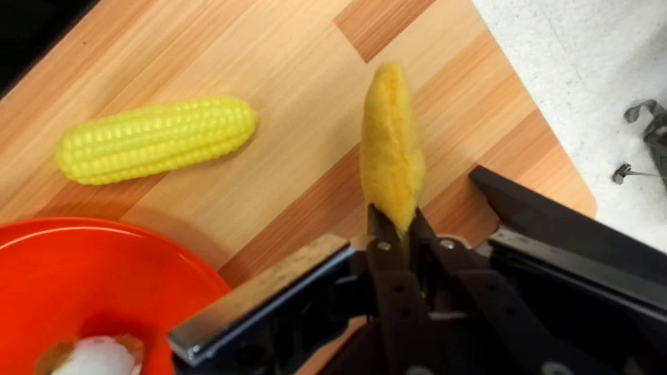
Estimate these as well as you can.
[INFO] the spot at (373, 201) depth estimate: 6.4 in
[INFO] the spot at (645, 80) depth: 32.0 in
[INFO] the spot at (32, 201) distance from viewpoint: 7.8 in
[INFO] depth gap the spot at (617, 194) vs the spot at (510, 58): 5.8 in
[INFO] range the spot at (140, 179) to the spot at (617, 194): 40.5 in
[INFO] the spot at (539, 164) distance to camera: 9.4 in
